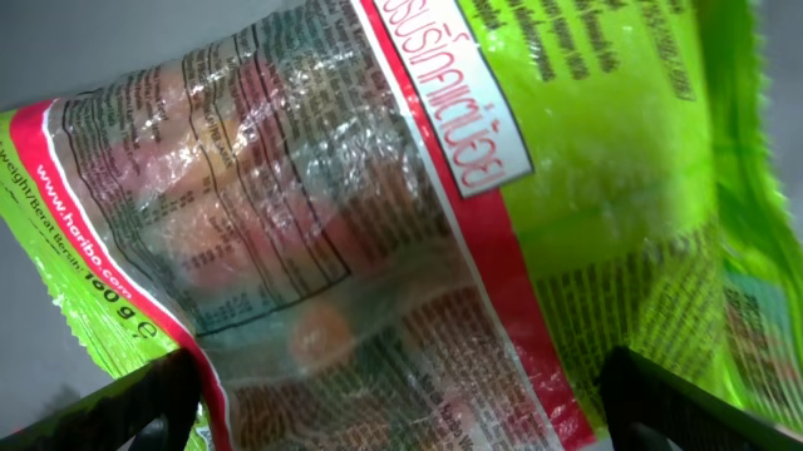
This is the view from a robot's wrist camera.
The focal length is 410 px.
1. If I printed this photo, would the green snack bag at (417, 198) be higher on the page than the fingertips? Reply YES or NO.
YES
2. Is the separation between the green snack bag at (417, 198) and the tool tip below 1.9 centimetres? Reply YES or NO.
NO
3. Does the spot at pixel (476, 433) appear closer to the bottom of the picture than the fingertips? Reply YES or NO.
YES
